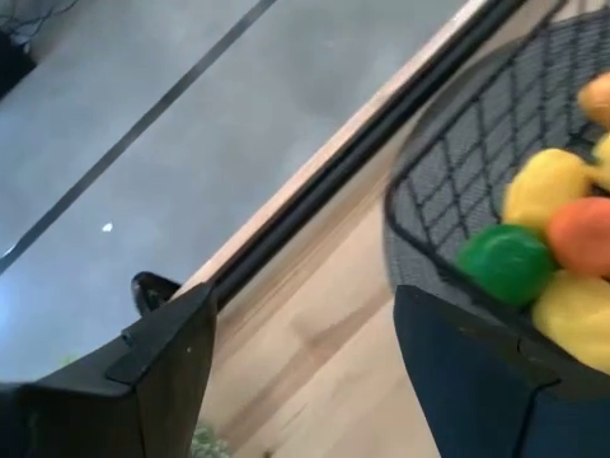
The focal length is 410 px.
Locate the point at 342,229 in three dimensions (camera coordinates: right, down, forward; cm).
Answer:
(3.1, 0.1, 34.7)

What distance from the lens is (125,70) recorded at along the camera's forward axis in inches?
73.46

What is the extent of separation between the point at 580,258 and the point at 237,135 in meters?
1.398

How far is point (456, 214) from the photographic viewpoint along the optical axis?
0.321m

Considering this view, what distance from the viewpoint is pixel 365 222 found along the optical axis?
34.4cm

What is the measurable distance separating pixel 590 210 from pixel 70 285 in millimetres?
1659

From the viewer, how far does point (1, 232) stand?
1.723 metres

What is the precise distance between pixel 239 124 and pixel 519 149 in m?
1.326

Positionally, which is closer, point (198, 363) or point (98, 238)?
point (198, 363)

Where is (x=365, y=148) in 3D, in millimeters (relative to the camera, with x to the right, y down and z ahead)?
(51, -69, 358)

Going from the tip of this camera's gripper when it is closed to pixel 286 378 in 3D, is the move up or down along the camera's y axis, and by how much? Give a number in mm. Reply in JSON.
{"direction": "down", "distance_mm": 94}

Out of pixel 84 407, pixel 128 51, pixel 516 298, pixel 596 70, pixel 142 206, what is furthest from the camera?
pixel 128 51

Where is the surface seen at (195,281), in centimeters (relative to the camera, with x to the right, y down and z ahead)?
(-9.7, 4.6, 35.6)

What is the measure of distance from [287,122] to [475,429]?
1463 mm

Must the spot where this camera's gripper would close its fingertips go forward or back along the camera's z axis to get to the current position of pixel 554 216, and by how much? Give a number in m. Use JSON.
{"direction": "forward", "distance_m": 0.136}

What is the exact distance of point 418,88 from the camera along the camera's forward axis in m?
0.365

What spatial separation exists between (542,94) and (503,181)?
0.081 meters

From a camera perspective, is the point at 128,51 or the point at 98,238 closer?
the point at 98,238

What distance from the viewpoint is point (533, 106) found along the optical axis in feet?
1.101

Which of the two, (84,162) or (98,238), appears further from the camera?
(84,162)

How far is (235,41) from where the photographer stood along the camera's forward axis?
5.621 ft

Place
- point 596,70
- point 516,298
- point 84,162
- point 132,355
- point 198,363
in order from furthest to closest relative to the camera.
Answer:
point 84,162
point 596,70
point 516,298
point 198,363
point 132,355

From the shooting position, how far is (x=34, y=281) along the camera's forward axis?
1563 mm

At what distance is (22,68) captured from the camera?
2112mm

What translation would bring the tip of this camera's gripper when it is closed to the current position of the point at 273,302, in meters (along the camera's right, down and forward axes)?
(-0.028, 0.041, 0.230)

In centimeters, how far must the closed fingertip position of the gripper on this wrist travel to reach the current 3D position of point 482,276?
17.8

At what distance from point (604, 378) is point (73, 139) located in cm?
210.2
